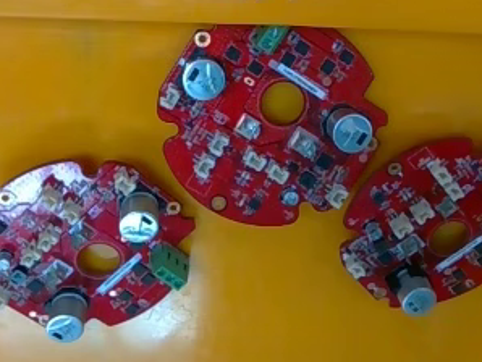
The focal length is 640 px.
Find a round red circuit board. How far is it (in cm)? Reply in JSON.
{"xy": [225, 147], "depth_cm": 26.2}
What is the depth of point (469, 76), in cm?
27.3
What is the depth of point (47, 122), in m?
0.268
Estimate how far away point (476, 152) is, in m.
0.274
